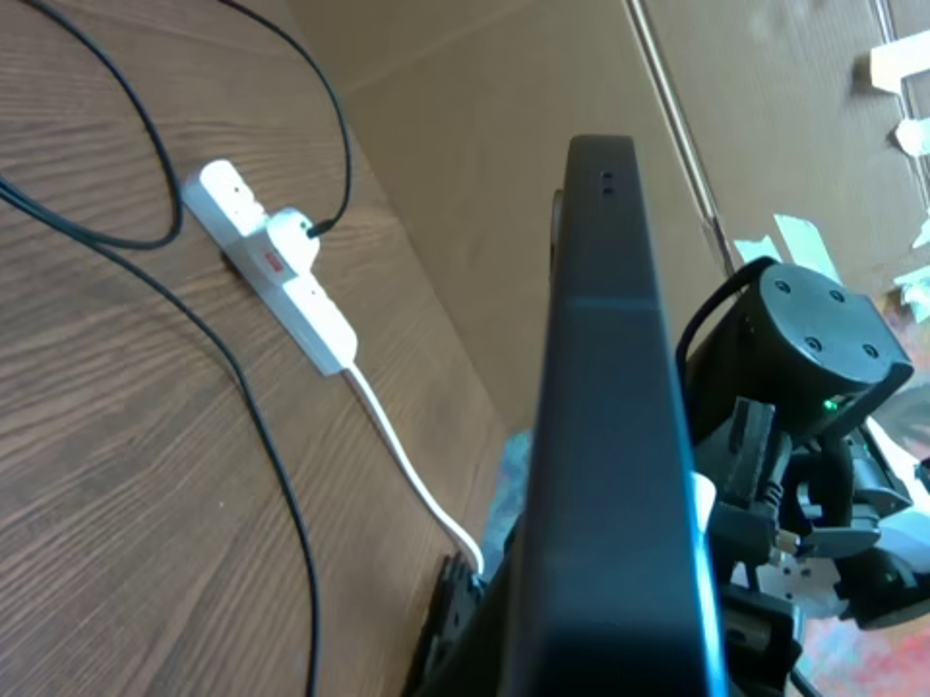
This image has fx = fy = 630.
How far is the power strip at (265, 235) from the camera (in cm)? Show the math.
Physical span ≈ 19.9 cm
Opposite edges: (208, 165), (356, 347)
Span in pixels = √((356 - 208)² + (347 - 165)²) = 235 px
Distance = focal length · physical span / span in pixels = 630 · 19.9 / 235 = 53.3 cm
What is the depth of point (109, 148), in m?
0.440
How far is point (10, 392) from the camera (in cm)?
31.0
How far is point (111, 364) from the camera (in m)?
0.372
